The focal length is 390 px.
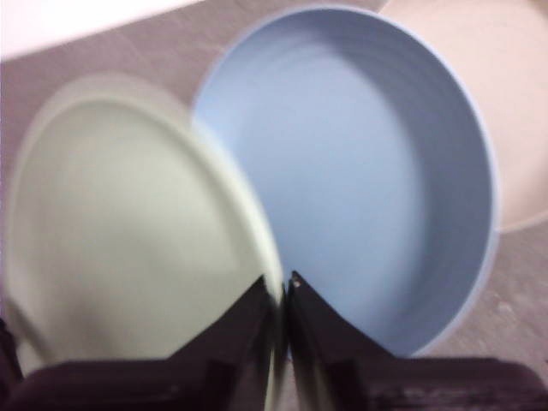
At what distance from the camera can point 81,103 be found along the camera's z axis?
0.527ft

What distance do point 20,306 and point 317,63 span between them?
0.662 feet

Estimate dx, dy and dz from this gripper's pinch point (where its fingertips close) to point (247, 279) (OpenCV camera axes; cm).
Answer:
(-1.2, 0.0, 1.1)

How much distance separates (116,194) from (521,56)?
0.955ft

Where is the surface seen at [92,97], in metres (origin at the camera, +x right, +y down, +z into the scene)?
(-0.076, -0.044, 0.158)

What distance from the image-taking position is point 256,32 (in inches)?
8.89

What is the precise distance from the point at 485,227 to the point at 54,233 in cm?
19.2

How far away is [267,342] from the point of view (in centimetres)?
10.6

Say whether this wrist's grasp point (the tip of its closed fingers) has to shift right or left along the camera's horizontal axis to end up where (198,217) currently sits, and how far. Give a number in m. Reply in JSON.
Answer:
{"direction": "left", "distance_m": 0.032}

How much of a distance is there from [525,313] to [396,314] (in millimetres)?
173

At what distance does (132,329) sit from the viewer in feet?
0.564

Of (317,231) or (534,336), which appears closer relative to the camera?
(317,231)

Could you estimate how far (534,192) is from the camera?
0.278m

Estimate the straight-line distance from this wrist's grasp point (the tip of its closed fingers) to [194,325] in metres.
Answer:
0.048

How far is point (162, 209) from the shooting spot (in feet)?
0.516

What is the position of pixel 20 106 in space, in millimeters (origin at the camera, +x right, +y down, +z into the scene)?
(-250, -96, 376)

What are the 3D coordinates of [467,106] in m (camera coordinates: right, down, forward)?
(0.075, -0.040, 0.156)

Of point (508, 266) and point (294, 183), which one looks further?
point (508, 266)

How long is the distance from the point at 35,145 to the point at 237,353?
0.153 metres

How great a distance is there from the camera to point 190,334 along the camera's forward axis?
0.522 feet

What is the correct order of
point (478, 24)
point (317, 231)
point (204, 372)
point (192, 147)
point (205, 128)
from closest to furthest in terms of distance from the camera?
1. point (204, 372)
2. point (192, 147)
3. point (317, 231)
4. point (205, 128)
5. point (478, 24)

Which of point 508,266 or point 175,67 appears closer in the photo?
point 508,266

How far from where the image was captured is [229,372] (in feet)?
0.211

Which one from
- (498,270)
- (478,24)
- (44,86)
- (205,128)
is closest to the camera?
(205,128)

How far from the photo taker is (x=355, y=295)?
226 mm

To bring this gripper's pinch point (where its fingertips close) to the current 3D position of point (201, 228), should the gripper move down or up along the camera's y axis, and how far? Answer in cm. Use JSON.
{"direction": "up", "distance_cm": 1.8}

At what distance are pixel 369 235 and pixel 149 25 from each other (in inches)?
15.89
